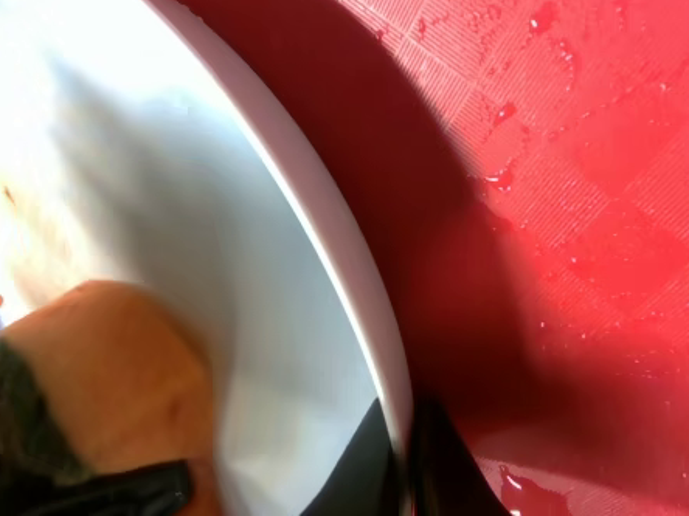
TCP correction for the plate at (8,197) (cm): left: 11.4, then up: 2.2
gripper advance to level with the plate at (8,197) (cm): 6.1
